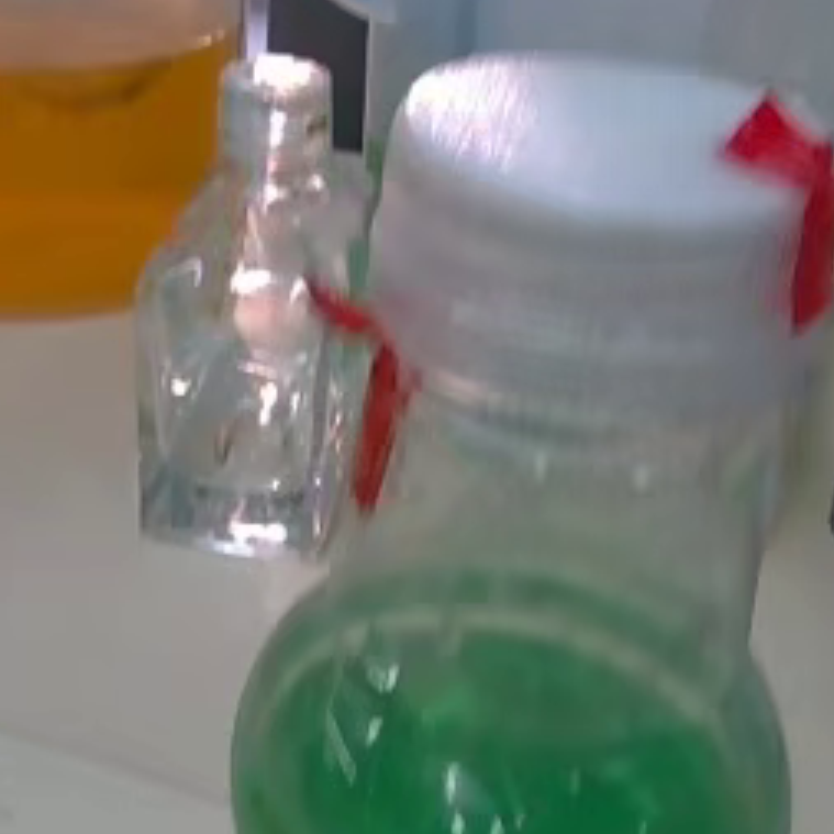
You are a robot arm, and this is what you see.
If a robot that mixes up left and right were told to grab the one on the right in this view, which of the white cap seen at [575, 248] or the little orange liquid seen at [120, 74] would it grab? the little orange liquid
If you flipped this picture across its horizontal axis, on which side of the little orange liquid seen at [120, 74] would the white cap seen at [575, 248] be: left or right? right
